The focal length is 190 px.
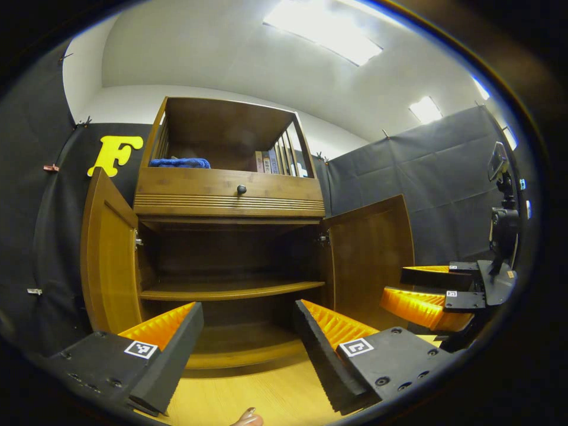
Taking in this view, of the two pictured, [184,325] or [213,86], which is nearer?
[184,325]

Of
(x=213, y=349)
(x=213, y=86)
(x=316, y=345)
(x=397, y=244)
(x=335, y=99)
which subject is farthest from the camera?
(x=335, y=99)

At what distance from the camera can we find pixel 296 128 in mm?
810

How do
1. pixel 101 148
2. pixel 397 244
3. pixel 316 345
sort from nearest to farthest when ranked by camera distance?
1. pixel 316 345
2. pixel 397 244
3. pixel 101 148

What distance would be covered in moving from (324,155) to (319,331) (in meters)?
1.78

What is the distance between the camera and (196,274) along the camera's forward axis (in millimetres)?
676

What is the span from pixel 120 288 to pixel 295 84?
2518 mm

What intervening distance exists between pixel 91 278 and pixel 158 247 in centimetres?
62.6

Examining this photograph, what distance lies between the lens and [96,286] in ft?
0.34

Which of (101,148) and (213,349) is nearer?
(213,349)

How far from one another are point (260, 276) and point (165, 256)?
40.9 cm

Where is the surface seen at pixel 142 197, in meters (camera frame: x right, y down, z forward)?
(-0.355, -0.048, 0.381)

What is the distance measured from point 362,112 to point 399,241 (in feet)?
8.61

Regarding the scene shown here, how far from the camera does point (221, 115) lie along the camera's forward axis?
742 millimetres

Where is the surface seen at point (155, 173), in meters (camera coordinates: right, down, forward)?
(-0.343, -0.126, 0.418)

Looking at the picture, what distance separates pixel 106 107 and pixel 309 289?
2336mm

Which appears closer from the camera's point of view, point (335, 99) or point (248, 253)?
point (248, 253)

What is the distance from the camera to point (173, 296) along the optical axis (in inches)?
13.72

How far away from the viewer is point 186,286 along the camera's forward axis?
0.49 m

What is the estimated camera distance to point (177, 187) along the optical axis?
1.425 feet

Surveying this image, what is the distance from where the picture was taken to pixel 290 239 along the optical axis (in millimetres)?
777

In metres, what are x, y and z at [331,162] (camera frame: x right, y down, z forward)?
(0.432, -0.493, 1.578)

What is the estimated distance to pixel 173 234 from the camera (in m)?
0.67
